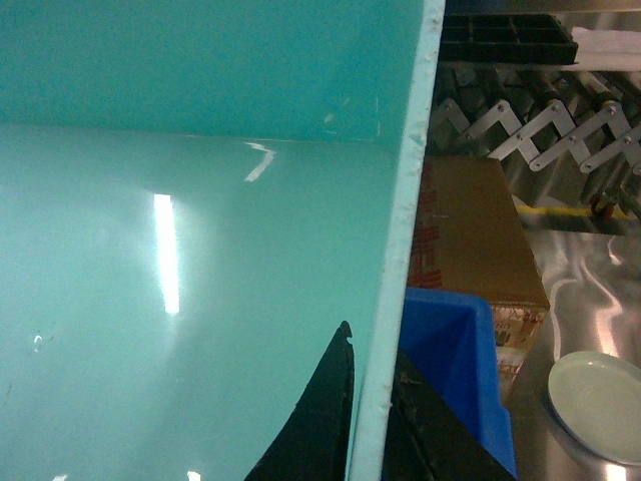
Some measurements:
Can you tell how far the spot at pixel (501, 298) is from the camera? (Unit: cm) Number only.
Answer:
62.1
Which sits closer to the camera, the pale plate @ (597, 402) or the spot at pixel (501, 441), in this frame?
Answer:
spot at pixel (501, 441)
Let me know whether the spot at pixel (539, 45) is farther from the camera than 72 centimetres.
Answer:
Yes.
Find the distance between the cardboard box @ (472, 229) and the camera. (Unit: cm) Number only.
Answer:
74.9
